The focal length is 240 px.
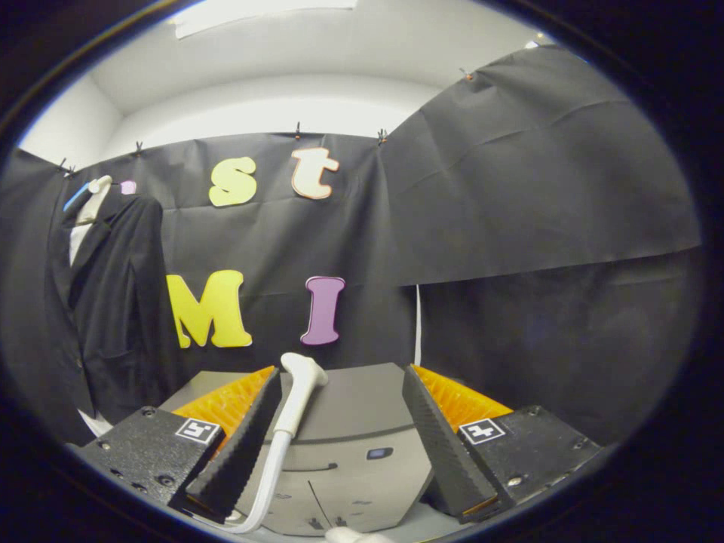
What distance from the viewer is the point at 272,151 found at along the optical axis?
0.868 metres

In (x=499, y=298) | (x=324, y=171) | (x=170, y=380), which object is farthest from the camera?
(x=324, y=171)

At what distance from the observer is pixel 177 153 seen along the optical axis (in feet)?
2.410

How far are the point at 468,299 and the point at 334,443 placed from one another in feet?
1.939

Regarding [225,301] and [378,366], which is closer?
[378,366]

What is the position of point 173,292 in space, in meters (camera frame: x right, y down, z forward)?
(-0.690, 0.089, 0.694)

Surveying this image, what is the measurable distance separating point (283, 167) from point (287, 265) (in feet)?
1.547

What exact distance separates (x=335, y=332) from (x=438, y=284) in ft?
1.450

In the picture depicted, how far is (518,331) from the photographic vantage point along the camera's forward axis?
0.516 m

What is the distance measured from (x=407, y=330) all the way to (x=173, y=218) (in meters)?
1.081

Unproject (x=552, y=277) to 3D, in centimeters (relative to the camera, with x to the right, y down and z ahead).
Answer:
(44.0, 1.4, 42.9)

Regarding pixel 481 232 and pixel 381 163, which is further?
pixel 381 163

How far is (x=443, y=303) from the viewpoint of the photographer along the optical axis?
803mm

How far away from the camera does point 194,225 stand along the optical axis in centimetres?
75.0

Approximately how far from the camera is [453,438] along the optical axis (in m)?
0.068

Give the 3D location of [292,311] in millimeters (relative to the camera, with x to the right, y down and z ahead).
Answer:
(-251, 166, 856)

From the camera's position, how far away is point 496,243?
0.497 metres

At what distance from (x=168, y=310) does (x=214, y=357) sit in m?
0.458

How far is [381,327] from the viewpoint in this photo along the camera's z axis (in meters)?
0.944

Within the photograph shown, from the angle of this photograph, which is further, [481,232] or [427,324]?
[427,324]

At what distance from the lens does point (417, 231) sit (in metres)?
0.779

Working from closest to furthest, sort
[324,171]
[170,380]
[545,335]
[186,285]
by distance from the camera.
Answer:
[170,380] → [545,335] → [186,285] → [324,171]

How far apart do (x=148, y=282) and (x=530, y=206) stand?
0.794 metres
